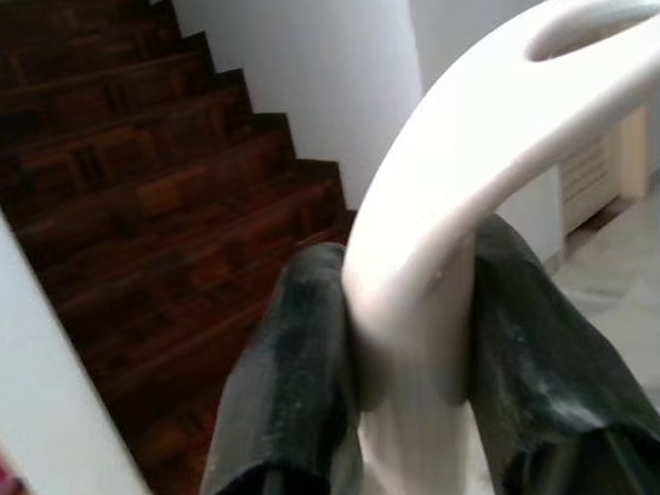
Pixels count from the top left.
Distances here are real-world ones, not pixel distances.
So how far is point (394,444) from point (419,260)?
42 mm

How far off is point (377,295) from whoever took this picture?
67 mm

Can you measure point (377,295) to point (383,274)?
4 mm

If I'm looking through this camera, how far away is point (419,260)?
61 mm

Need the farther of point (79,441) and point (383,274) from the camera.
Point (79,441)

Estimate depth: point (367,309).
69 mm

